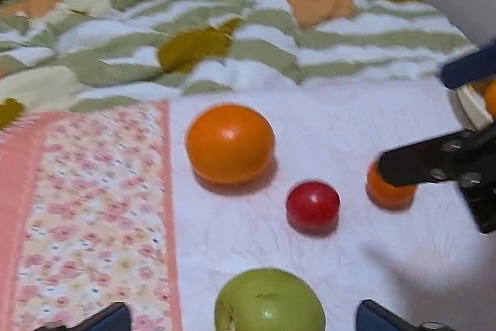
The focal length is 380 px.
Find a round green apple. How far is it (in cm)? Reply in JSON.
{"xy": [269, 316], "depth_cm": 15.5}
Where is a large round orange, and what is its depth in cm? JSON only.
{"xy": [230, 141], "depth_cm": 22.7}
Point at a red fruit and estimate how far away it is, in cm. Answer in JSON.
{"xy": [314, 202], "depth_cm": 21.7}
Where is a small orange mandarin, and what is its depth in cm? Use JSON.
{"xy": [392, 198], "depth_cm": 23.0}
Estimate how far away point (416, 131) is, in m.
0.287
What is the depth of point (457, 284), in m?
0.208
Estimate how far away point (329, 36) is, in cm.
74.3
